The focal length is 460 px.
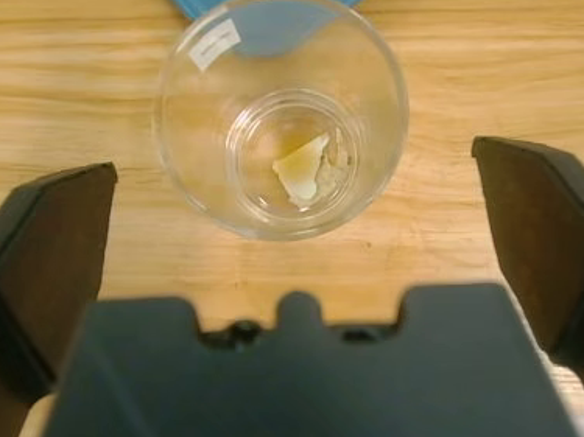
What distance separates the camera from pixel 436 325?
53 millimetres

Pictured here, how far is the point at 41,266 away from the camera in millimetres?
84

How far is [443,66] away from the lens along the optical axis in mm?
209

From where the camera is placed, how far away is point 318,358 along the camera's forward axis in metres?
0.050

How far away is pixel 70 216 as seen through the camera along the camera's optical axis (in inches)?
3.79

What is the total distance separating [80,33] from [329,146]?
13.6cm

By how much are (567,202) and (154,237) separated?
17.9 cm

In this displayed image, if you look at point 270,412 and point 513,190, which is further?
point 513,190

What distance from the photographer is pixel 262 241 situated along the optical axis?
21.3 centimetres

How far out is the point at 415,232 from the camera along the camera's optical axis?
0.207 metres

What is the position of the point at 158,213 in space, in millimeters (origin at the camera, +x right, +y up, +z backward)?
(-63, 2, -218)

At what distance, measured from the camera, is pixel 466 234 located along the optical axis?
20.5 cm

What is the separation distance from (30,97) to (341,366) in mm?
234

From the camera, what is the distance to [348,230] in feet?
0.687

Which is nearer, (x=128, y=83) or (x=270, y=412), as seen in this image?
(x=270, y=412)

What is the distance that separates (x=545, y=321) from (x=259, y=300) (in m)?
0.142

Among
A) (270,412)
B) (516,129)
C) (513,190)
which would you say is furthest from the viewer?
(516,129)

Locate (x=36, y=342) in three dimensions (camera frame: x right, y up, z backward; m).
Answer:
(-0.044, -0.021, -0.080)

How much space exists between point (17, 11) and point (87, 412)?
24.9cm

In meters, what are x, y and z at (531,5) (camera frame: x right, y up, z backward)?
(0.110, 0.098, -0.206)

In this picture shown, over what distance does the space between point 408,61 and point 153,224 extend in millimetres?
142

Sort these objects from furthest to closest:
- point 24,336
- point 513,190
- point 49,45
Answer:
point 49,45
point 513,190
point 24,336

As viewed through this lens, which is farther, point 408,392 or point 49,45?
point 49,45
